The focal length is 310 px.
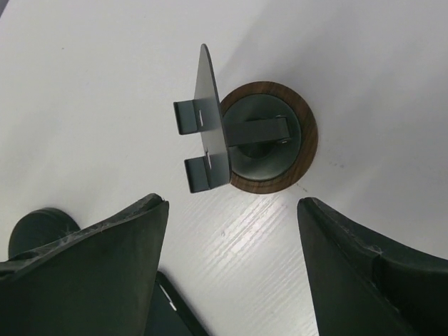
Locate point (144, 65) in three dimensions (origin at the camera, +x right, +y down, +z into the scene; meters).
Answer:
(-0.077, -0.101, 0.306)

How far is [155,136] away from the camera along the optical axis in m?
0.30

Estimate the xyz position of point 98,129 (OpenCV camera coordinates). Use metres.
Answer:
(-0.132, -0.041, 0.330)

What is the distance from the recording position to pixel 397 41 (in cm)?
22.1

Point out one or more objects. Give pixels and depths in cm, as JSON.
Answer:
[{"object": "phone stand", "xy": [257, 139], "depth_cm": 21.9}]

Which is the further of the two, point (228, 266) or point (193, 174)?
point (228, 266)

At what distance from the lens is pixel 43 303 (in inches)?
2.28

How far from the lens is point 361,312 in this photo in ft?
0.25

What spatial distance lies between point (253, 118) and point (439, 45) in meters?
0.14

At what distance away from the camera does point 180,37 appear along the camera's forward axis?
29.0 centimetres

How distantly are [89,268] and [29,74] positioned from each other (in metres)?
0.38

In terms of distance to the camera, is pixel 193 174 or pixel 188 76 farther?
pixel 188 76

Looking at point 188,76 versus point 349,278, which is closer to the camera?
point 349,278

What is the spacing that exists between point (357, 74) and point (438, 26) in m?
0.06

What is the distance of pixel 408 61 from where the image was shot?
0.717 ft

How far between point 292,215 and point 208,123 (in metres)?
0.11

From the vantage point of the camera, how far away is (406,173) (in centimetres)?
22.2

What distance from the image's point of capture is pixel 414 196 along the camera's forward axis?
220mm
